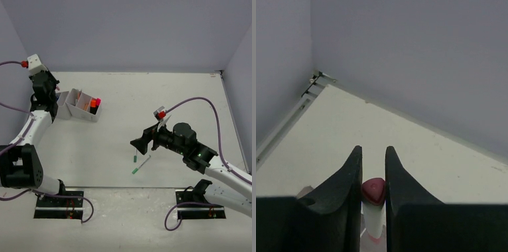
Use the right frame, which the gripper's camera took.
### How far away from the viewer does the red cap at (373, 191) sit? Measure in inches. Round it.
The scene depth at the red cap at (373, 191) is 5 inches.

### Tell me how far into the scene the surface at (418, 96) sits, measured from the camera. Measure in inches. Round it.
Along the camera's viewing axis, the surface at (418, 96) is 20 inches out.

### Is the surface at (494, 28) at less than 23 inches from the camera? (yes/no)
yes

